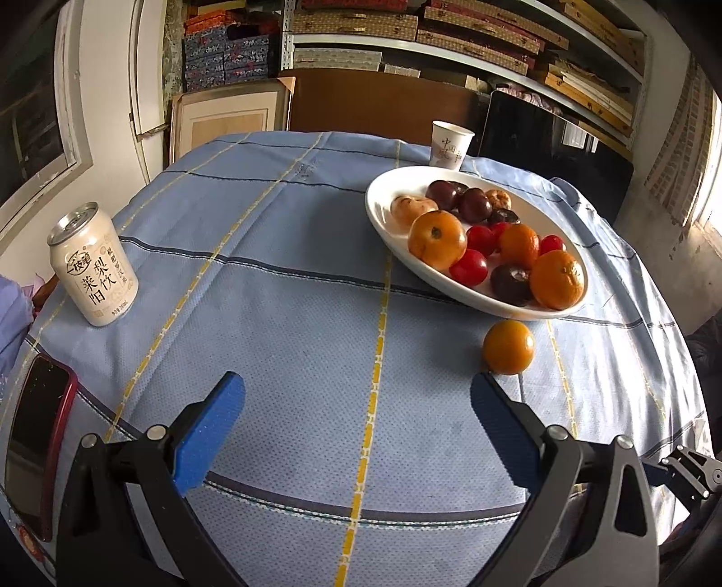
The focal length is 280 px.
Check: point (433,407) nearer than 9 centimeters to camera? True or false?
False.

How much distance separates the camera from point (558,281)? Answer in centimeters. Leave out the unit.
16.5

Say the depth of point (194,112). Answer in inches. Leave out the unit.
37.6

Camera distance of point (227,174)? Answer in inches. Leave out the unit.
13.9

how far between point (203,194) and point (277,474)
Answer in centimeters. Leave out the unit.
33.5

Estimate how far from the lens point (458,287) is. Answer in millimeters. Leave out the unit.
181

